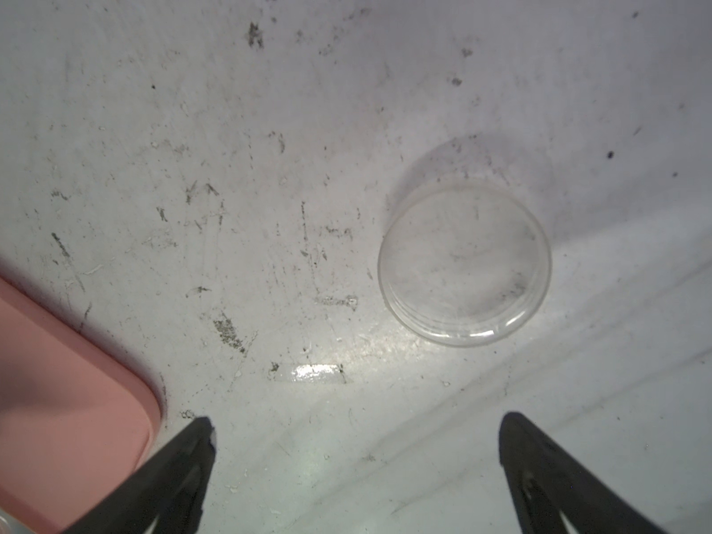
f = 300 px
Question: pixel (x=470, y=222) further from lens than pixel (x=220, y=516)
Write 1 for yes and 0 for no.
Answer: 0

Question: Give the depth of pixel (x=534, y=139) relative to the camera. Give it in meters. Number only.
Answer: 0.110

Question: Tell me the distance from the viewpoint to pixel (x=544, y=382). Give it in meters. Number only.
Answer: 0.145

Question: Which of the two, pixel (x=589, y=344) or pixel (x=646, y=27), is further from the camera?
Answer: pixel (x=589, y=344)

